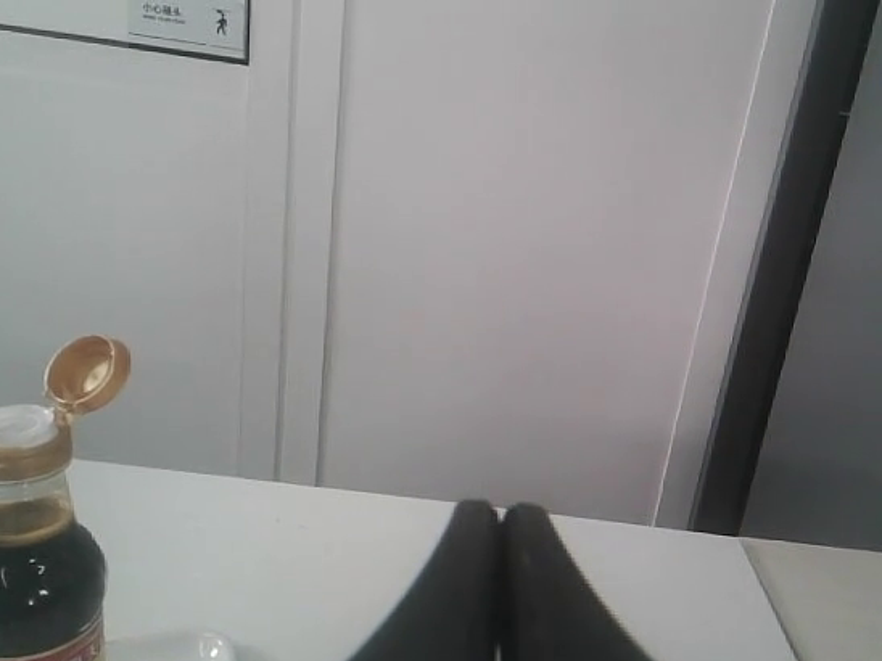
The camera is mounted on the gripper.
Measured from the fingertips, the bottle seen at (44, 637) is 33 cm away.
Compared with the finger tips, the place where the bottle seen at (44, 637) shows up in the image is lower.
